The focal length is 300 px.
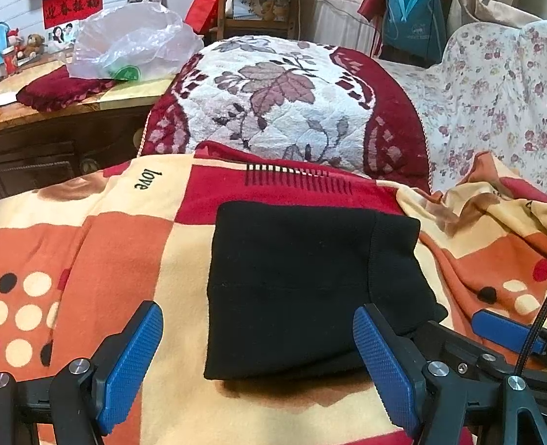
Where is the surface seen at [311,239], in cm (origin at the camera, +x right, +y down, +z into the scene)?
(3.2, 1.4, 24.8)

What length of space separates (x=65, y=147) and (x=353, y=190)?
731mm

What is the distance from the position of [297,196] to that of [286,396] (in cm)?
25.6

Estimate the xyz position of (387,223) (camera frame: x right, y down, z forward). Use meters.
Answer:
(0.102, 0.001, 0.256)

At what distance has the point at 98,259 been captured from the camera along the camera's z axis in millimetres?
265

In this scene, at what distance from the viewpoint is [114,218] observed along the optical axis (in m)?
0.303

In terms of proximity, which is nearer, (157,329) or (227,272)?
(157,329)

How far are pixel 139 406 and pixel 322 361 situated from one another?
14.7 cm

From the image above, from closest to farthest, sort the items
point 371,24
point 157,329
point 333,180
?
point 157,329 → point 333,180 → point 371,24

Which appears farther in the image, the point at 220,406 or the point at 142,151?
the point at 142,151

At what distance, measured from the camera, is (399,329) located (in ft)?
0.691

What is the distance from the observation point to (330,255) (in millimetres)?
247

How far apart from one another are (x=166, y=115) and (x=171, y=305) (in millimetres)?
354

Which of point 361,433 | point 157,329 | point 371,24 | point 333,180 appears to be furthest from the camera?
point 371,24

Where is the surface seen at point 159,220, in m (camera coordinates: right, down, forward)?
(-0.126, -0.003, 0.317)

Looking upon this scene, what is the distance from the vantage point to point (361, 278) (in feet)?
0.804

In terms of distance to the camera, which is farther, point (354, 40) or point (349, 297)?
point (354, 40)

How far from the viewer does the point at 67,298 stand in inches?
9.10

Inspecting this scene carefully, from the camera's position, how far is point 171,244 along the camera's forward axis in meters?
0.292

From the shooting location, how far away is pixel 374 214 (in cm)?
25.7

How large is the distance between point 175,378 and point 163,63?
28.32 inches

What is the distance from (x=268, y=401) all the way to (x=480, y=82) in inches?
28.52

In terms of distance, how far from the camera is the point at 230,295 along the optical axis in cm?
21.2
